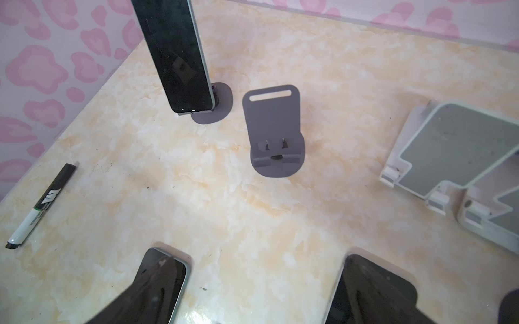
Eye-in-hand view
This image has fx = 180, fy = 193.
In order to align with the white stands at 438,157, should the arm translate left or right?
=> right
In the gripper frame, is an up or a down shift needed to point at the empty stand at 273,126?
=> up
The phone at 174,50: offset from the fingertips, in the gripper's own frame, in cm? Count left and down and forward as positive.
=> (11.0, -10.4, 20.7)
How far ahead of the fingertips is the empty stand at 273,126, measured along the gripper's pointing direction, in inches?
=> 5.2
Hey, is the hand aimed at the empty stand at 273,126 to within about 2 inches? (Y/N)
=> Y
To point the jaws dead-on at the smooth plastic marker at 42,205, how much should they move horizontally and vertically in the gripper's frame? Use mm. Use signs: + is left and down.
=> (370, 111)
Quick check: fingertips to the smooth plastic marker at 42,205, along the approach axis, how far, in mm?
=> 182
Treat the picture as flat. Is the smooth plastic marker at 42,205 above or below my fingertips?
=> above
